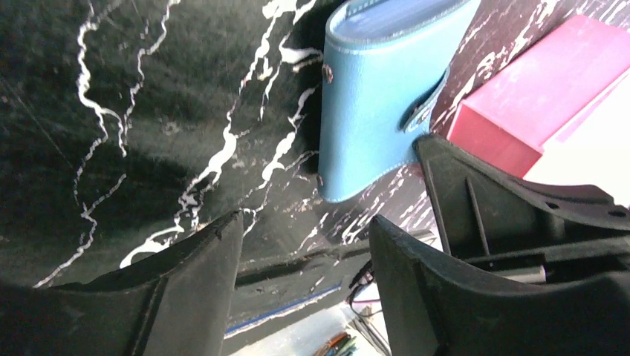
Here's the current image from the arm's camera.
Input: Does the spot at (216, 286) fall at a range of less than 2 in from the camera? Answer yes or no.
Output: no
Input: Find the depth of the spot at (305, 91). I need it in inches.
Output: 5.5 in
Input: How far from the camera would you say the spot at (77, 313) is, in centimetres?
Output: 4.7 cm
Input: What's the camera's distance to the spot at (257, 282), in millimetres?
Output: 267 mm
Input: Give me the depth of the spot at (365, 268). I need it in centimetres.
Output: 49.4 cm
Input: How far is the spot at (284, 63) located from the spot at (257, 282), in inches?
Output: 7.7 in
